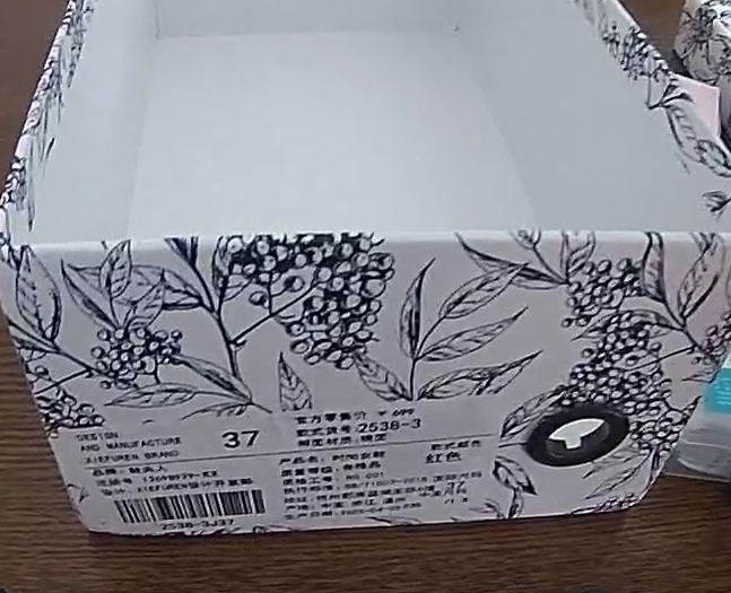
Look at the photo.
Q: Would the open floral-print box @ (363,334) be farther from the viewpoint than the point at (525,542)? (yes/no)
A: no
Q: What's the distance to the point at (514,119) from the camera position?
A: 32.6cm or so.
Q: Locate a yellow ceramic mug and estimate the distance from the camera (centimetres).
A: I don't see any yellow ceramic mug in this image.
